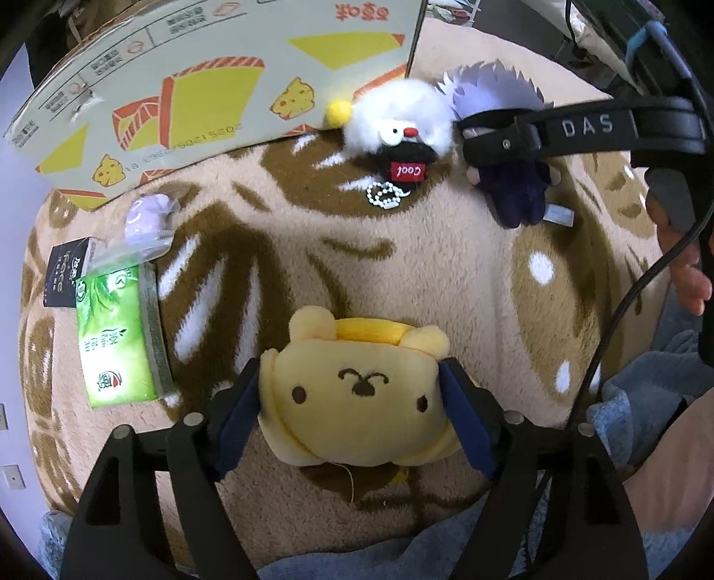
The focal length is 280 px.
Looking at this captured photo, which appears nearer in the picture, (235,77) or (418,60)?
(235,77)

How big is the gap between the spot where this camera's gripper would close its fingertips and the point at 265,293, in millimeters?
54

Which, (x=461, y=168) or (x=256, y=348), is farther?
(x=461, y=168)

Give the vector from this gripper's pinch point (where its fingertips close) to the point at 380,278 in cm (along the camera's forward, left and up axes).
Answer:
(0.7, -1.4, 4.1)

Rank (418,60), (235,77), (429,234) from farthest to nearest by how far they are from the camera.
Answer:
(418,60) > (429,234) > (235,77)

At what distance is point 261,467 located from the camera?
0.112 meters

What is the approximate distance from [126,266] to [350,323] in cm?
11.2

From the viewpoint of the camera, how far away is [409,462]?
95mm

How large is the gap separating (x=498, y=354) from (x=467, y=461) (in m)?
0.061

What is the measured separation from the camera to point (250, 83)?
0.328 ft

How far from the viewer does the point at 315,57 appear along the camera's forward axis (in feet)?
0.313

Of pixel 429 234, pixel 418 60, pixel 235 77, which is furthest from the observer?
pixel 418 60

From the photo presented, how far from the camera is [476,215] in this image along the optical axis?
0.147 m

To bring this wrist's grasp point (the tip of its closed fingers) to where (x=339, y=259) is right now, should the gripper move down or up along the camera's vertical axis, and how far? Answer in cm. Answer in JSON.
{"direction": "up", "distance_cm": 5.0}

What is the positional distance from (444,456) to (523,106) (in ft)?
0.654

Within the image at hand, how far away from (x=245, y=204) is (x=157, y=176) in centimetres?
7.4

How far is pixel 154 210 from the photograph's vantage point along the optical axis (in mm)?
118

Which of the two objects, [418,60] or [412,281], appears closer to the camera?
[412,281]

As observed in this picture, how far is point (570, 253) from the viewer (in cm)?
14.9

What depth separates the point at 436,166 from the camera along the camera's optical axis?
5.95 inches

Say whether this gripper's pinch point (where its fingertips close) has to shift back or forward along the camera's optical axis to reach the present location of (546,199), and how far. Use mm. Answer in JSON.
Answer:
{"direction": "forward", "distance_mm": 25}

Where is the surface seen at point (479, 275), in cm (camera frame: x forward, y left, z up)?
(14.0, -6.9, 0.9)

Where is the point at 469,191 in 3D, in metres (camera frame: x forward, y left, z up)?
(0.150, -0.071, 0.060)

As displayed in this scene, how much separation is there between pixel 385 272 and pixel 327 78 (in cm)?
10.8

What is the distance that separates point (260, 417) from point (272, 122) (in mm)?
150

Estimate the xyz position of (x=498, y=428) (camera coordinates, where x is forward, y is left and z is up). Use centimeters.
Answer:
(6.5, -4.2, -4.0)

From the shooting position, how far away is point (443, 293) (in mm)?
137
